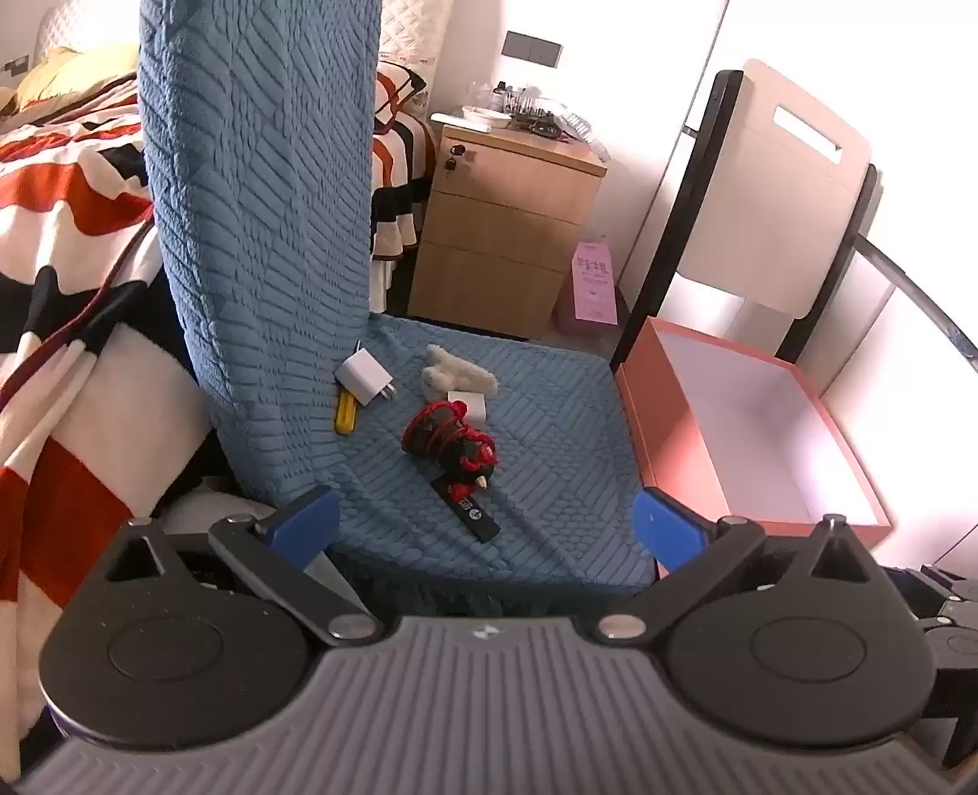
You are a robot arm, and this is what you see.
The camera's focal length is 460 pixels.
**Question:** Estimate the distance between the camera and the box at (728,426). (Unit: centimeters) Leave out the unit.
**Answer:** 63.1

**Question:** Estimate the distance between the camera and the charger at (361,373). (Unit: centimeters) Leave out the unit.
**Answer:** 48.1

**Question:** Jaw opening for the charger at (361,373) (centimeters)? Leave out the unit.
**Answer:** 5.6

